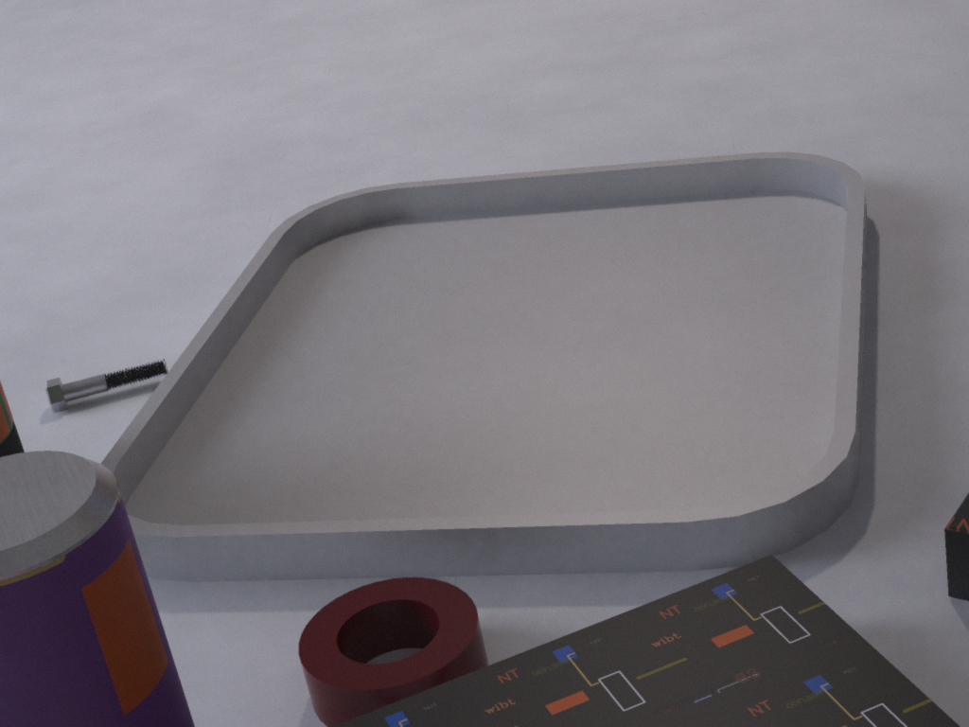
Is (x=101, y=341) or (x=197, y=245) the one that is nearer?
(x=101, y=341)

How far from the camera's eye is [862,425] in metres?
0.617

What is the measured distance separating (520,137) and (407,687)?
495 millimetres

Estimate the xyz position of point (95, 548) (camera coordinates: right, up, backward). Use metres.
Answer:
(-0.088, -0.042, -0.387)

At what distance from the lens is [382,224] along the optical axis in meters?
0.857

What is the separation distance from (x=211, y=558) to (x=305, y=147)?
1.440 ft

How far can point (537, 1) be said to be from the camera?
1173mm

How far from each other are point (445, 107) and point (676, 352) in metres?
0.370

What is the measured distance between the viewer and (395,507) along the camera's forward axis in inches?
24.28

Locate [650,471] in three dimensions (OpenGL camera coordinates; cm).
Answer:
(5.9, -3.8, -60.8)

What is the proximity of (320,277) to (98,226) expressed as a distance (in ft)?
0.598

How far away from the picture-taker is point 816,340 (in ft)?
2.208

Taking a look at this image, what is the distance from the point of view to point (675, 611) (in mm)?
498

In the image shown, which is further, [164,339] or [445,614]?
[164,339]

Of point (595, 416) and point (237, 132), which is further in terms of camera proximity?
point (237, 132)

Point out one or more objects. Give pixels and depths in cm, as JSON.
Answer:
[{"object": "tray", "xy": [519, 380], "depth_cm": 68.6}]

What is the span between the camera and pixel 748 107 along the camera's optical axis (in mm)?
922

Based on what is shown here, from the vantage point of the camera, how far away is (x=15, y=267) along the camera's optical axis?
901mm
